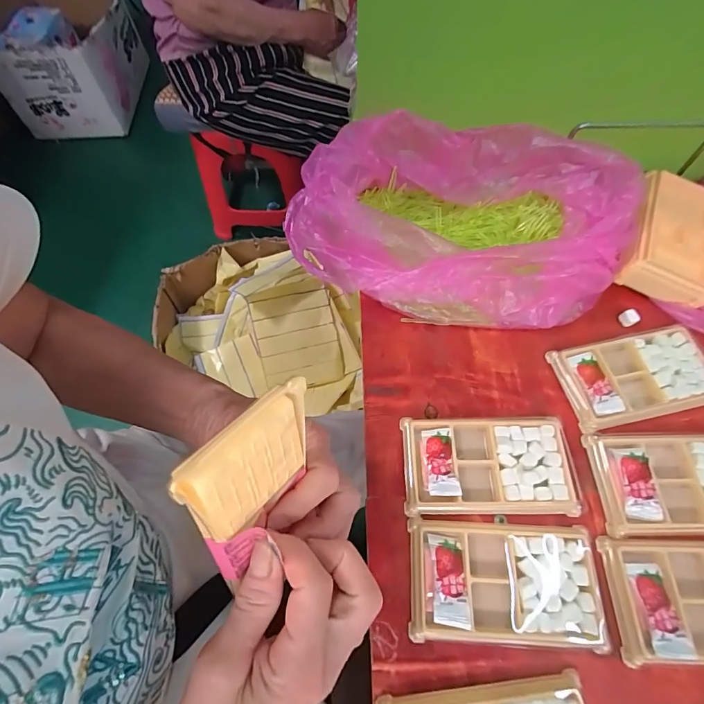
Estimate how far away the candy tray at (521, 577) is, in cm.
29.5
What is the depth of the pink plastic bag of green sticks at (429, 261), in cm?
39.3
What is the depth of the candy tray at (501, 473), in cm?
33.1
